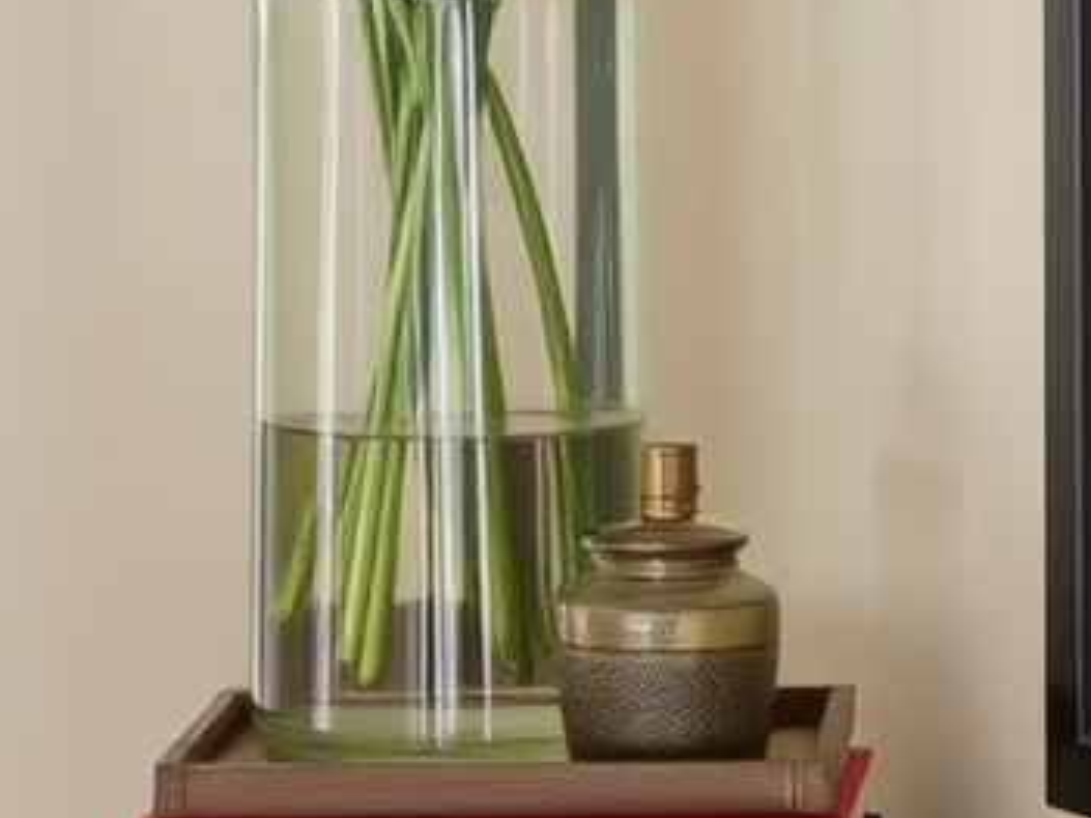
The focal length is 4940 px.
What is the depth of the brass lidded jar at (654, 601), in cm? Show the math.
Opposite edges: (668, 442), (668, 762)
Actual size: about 13.4 cm
Size in pixels = 762 - 442 = 320 px
Depth = focal length * actual size / size in pixels = 4940 * 13.4 / 320 = 206.9 cm
